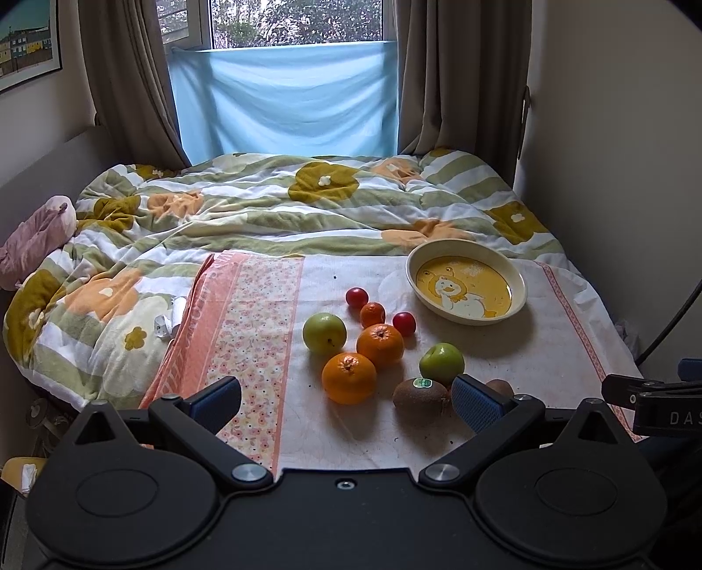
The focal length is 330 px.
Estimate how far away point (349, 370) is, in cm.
34.8
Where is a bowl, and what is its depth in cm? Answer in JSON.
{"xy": [454, 299], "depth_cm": 48.6}
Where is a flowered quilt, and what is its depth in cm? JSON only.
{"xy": [79, 333], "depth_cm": 64.1}
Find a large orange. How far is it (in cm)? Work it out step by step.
Pixel: (349, 372)
Opposite edges: (321, 378), (376, 378)
Size in the image = 376 - 321 = 55 px
True size: about 6.0 cm
Distance from the camera = focal length * true size / size in the image = 330 * 6.0 / 55 = 36.0 cm
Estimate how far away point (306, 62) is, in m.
1.26
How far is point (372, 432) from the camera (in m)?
0.34
